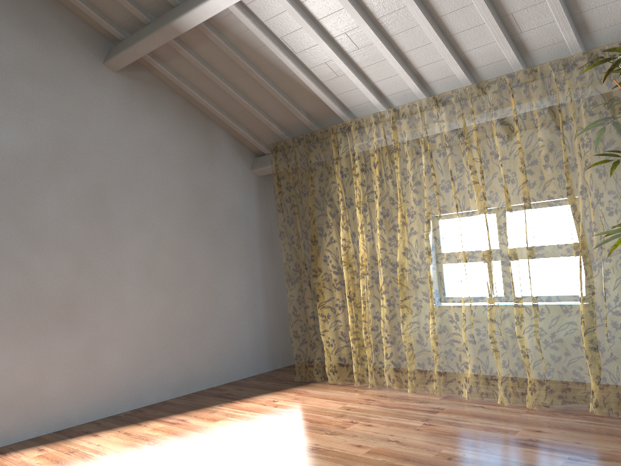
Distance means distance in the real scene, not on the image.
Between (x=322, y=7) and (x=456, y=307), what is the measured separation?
9.85 meters

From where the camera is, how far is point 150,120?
17.8 ft

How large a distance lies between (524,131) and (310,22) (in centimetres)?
887

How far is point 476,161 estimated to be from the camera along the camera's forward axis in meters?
12.2

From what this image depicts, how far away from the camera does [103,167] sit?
498cm

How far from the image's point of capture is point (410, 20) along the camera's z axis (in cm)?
413

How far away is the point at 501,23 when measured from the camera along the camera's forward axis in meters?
3.93

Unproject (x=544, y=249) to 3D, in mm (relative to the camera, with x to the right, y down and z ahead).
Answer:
(4975, 342, 11445)

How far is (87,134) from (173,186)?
3.26 ft

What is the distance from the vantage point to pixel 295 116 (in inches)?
221

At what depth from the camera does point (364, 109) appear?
5.24 m

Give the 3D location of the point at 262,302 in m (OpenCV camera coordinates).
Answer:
(-0.56, 0.82, 6.33)

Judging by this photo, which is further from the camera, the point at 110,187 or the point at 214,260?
the point at 214,260

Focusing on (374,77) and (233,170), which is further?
(233,170)

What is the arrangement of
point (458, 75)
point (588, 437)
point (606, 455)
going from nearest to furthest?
point (606, 455)
point (588, 437)
point (458, 75)

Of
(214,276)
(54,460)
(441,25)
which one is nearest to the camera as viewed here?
(54,460)

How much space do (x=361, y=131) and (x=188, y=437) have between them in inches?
464

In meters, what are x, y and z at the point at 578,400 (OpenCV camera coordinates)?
(5.09, 3.18, 10.19)

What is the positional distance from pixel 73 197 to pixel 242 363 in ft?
8.38

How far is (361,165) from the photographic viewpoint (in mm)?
15073

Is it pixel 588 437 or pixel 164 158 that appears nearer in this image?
pixel 588 437

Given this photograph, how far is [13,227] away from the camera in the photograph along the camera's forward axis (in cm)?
435

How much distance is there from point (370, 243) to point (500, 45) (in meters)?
10.9
